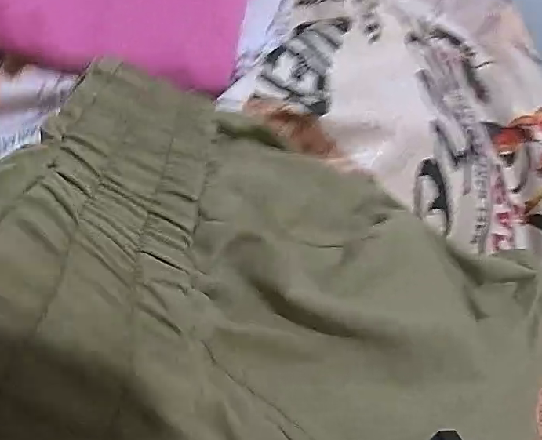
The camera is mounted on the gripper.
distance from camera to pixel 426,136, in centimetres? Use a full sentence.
Seen from the camera, pixel 426,136 lies at a depth of 31.0 cm.
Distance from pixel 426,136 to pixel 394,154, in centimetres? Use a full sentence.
The 3D distance between pixel 394,154 and pixel 426,136 comes to 3.9 cm.
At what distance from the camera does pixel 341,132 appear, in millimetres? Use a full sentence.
The distance from the camera to pixel 341,132 is 263 mm.
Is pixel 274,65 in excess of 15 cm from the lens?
yes
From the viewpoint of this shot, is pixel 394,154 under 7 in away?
no
